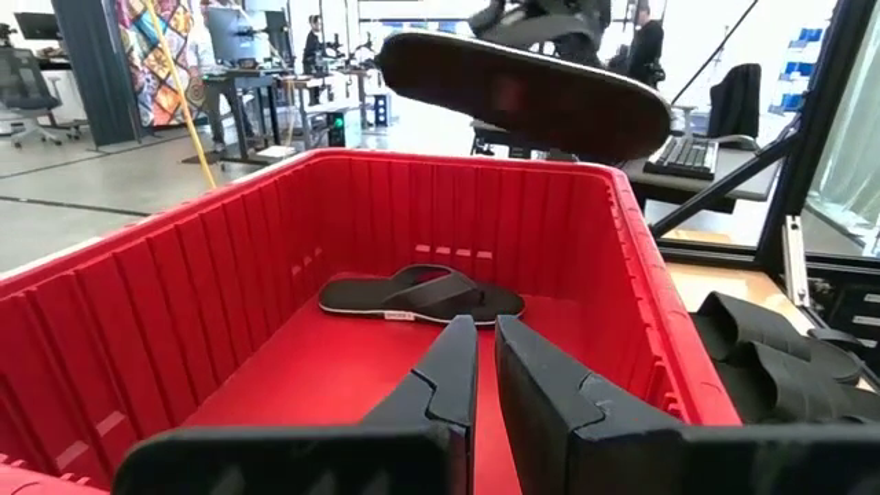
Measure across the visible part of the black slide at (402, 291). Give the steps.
Physical size: about 28.0 cm
Endpoints: (325, 285), (523, 301)
Size in the image = sqrt((523 - 325)^2 + (301 - 285)^2) = 199 px
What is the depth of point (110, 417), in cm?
35.8
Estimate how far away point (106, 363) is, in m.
0.35
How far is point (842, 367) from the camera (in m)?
0.47
